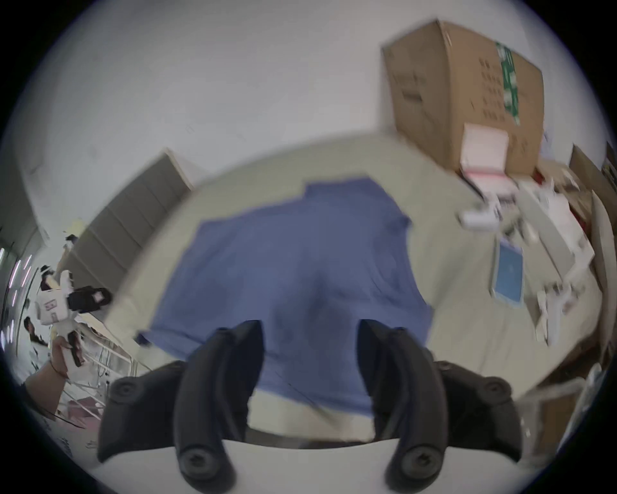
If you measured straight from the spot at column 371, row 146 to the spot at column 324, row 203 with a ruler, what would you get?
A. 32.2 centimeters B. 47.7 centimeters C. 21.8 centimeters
B
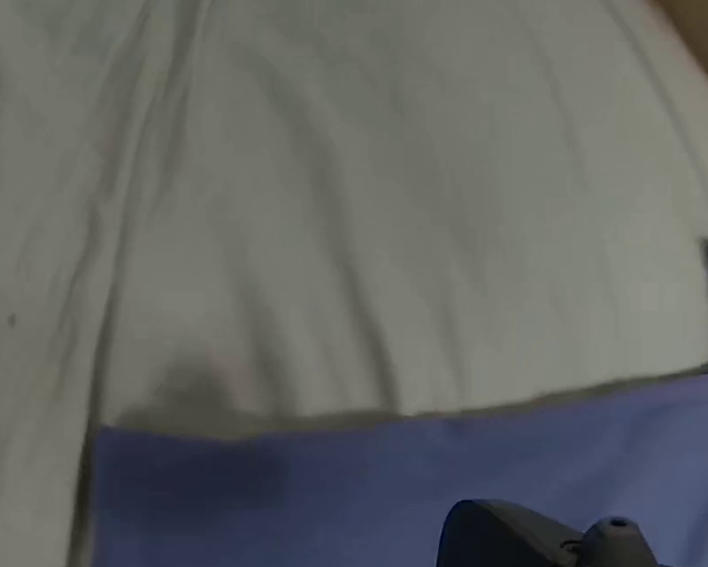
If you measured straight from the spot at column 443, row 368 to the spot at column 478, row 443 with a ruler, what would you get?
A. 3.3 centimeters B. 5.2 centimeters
A
